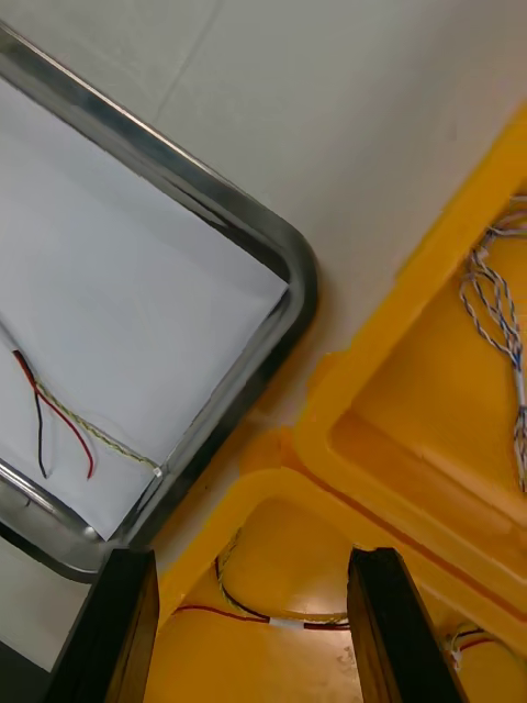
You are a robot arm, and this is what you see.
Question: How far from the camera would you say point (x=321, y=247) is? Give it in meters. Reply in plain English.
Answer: In this image, the depth of point (x=321, y=247) is roughly 0.244 meters.

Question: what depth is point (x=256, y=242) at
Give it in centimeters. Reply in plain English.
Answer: The depth of point (x=256, y=242) is 24.1 centimeters.

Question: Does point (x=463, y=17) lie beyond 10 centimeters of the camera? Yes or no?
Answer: Yes.

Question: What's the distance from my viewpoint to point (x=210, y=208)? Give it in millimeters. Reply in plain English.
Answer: Point (x=210, y=208) lies at roughly 242 millimeters from the camera.

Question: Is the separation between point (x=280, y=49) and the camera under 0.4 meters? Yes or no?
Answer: Yes.

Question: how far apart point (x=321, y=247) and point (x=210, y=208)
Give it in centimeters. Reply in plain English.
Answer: The distance of point (x=321, y=247) from point (x=210, y=208) is about 6.6 centimeters.

